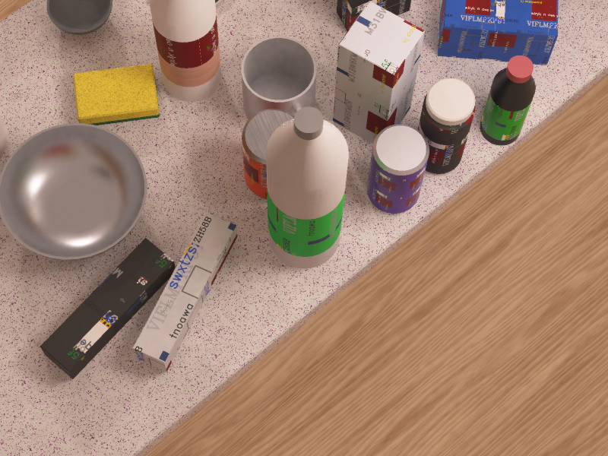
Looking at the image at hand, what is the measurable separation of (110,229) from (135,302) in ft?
0.362

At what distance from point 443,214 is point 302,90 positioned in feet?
3.243

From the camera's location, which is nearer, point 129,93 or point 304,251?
point 304,251

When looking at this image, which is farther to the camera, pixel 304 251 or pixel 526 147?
pixel 526 147

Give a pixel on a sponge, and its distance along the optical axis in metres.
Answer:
(116, 95), 1.682 metres

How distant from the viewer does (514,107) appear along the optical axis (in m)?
1.595

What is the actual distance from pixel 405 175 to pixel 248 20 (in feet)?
1.160

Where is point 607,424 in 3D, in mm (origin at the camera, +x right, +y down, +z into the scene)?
(565, 366, 2493)

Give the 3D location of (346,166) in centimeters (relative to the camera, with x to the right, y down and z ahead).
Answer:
(4.5, -6.5, 142.1)

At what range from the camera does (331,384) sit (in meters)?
2.514

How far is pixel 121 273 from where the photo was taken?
1.581 m

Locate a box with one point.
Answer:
[109,308]

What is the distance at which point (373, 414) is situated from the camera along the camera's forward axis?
2493mm

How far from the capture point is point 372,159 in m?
1.571

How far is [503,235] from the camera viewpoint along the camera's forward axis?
8.640 ft

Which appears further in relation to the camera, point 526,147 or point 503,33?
point 526,147

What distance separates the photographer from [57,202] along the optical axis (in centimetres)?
164.8

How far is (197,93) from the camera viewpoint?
169.1 centimetres

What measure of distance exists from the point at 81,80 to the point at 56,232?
200 mm
